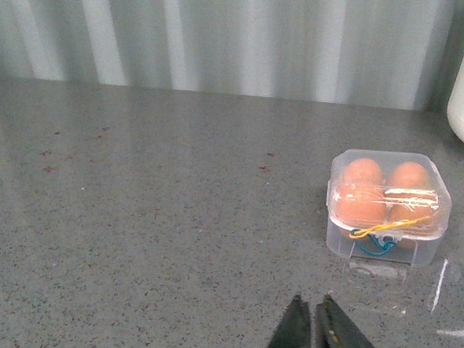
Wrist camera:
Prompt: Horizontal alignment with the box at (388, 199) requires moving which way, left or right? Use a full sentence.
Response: From the hand's current position, the box at (388, 199) is to the right.

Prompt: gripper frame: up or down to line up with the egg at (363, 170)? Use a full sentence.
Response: In the gripper frame, the vertical direction toward the egg at (363, 170) is down.

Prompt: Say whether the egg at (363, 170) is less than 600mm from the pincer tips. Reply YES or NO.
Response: YES.

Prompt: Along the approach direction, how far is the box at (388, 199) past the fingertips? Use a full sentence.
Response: The box at (388, 199) lies ahead of the gripper tips, along the gripper axis, by 21.0cm.

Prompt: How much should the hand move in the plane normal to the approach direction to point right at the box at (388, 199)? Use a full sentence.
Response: The in-plane displacement from the gripper axis to the box at (388, 199) amounts to 8.7cm right and 7.0cm down.

